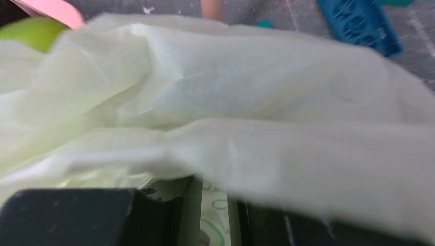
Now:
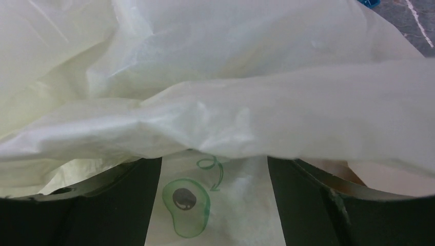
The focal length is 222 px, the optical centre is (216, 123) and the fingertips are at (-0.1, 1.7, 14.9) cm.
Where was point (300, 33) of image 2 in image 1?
[322, 81]
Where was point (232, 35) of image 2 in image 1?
[257, 81]
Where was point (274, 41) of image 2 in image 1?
[295, 89]
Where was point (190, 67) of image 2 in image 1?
[215, 109]
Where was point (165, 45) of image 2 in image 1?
[193, 88]
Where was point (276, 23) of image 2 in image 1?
[298, 72]
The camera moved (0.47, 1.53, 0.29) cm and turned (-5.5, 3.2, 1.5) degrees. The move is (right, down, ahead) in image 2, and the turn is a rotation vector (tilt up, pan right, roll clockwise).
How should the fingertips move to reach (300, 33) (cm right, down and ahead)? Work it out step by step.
In image 1: (322, 81)
Lens distortion: small
With the camera's turn undone = (322, 81) rotated by (5.5, -3.2, -1.5) degrees = (308, 57)
Disparity in y = 57 - 33 = 24 px
Pixels from centre = 57 - 123 = -66 px
Depth = (focal length · move down - pixels from centre · move ahead) / disparity = (222 · 1.53 - (-66) · 0.29) / 24 = (339.66 - (-19.14)) / 24 = 358.8 / 24 = 15.0 cm
Right of the camera = (x - centre x) · depth / focal length = (300 - 216) · 15.0 / 222 = 5.7 cm
Down from the camera = (y - centre y) · depth / focal length = (33 - 123) · 15.0 / 222 = -6.1 cm
From the fingertips = (right, down, depth) - fingertips = (5.7, -6.1, 15.0) - (-0.1, 1.7, 14.9) = (5.8, -7.8, 0.1) cm
If I closed now, would that point be between the fingertips? no
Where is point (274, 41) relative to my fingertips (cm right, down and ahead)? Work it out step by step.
In image 1: (295, 89)
Lens distortion: small
With the camera's turn undone = (295, 89) rotated by (5.5, -3.2, -1.5) degrees = (282, 66)
Disparity in y = 66 - 41 = 25 px
Pixels from centre = 66 - 123 = -57 px
Depth = (focal length · move down - pixels from centre · move ahead) / disparity = (222 · 1.53 - (-57) · 0.29) / 25 = (339.66 - (-16.53)) / 25 = 356.19 / 25 = 14.2 cm
Right of the camera = (x - centre x) · depth / focal length = (274 - 216) · 14.2 / 222 = 3.7 cm
Down from the camera = (y - centre y) · depth / focal length = (41 - 123) · 14.2 / 222 = -5.2 cm
From the fingertips = (right, down, depth) - fingertips = (3.7, -5.2, 14.2) - (-0.1, 1.7, 14.9) = (3.8, -6.9, -0.7) cm
If I closed now, would that point be between the fingertips? no
